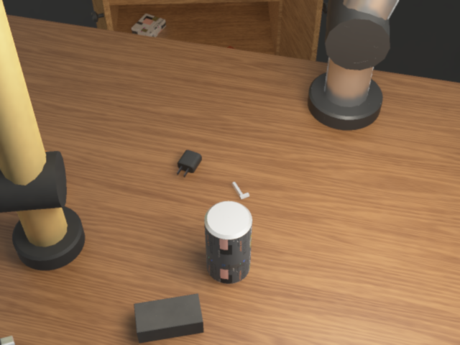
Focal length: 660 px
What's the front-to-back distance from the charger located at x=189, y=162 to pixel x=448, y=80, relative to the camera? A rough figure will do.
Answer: The gap is 1311mm.
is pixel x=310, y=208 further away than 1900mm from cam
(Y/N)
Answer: N.
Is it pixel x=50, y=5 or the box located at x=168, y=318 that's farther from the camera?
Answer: It would be pixel x=50, y=5.
